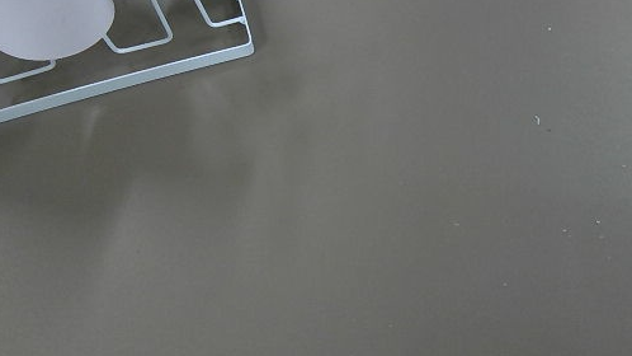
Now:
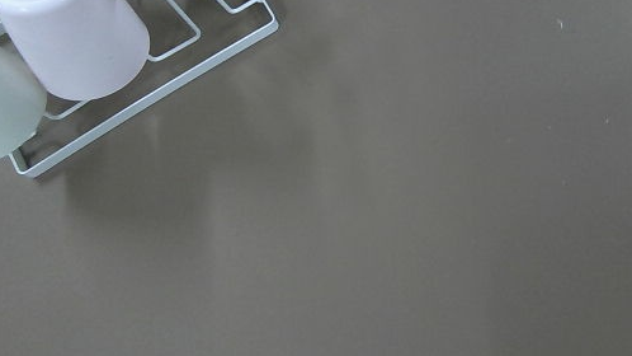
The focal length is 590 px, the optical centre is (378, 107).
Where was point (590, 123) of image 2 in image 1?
[547, 227]
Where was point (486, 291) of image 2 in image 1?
out of view
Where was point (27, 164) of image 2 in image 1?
out of view
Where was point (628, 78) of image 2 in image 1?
[596, 190]
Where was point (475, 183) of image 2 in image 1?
[411, 260]
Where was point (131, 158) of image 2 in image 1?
[58, 142]
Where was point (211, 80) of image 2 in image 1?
[168, 86]
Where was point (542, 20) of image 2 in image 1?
[520, 112]
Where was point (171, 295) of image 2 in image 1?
[47, 299]
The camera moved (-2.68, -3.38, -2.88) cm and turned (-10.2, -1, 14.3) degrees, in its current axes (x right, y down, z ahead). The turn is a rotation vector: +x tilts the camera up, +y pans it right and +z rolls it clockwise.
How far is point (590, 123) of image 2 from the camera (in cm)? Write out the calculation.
Match in image 1: (547, 227)
Lens distortion: small
With the camera's turn undone = (547, 227) rotated by (10.2, 1, -14.3) degrees = (567, 76)
Shift in y = 76 - 123 = -47 px
Pixels from centre = 76 - 107 = -31 px
Depth = (focal length × move down - pixels from centre × move ahead) / shift = (590 × (-3.38) - (-31) × (-2.88)) / (-47) = (-1994.2 - 89.28) / (-47) = -2083.48 / (-47) = 44.3 cm
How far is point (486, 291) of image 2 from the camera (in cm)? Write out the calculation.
Match in image 1: out of view, so can't triangulate
Depth by eye ≈ 41.1 cm
